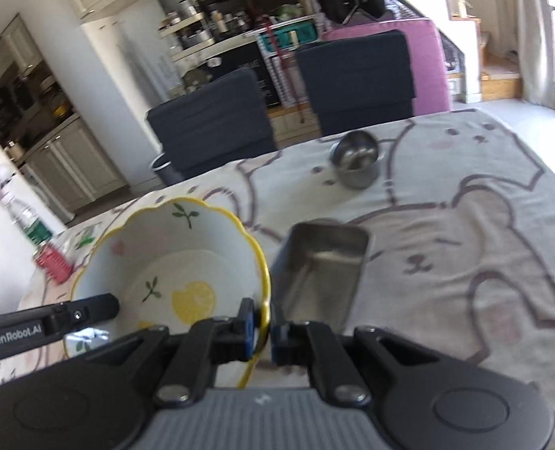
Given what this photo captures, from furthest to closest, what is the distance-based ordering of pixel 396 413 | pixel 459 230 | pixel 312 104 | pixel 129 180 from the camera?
pixel 129 180 > pixel 312 104 > pixel 459 230 > pixel 396 413

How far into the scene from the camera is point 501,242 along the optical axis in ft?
0.994

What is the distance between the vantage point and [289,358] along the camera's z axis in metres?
0.094

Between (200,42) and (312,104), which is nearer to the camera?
(312,104)

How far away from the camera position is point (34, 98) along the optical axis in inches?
80.98

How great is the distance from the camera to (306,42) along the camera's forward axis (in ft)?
5.534

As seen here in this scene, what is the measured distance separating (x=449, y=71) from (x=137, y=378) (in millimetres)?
2491

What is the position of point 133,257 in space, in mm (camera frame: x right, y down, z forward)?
(-100, 22, 188)

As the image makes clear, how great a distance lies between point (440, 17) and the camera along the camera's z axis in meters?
1.459

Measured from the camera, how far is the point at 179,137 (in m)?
0.957

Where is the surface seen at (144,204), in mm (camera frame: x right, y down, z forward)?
(-311, -52, 648)

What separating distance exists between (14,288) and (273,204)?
1187 millimetres

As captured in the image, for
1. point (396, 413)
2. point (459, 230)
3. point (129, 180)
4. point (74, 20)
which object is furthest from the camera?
point (129, 180)

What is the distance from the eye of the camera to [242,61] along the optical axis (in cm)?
182.5

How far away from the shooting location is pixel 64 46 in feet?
4.733

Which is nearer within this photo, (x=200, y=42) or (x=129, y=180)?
(x=200, y=42)

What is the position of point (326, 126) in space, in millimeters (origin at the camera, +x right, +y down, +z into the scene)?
(185, -370, 1054)

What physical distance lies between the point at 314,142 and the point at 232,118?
46.2 centimetres

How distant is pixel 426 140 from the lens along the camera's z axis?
485mm

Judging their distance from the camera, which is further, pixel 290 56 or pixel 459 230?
pixel 290 56

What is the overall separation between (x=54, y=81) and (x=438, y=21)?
293.8 cm

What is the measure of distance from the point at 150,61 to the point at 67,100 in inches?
30.90

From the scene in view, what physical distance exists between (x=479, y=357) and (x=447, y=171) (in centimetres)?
29.9
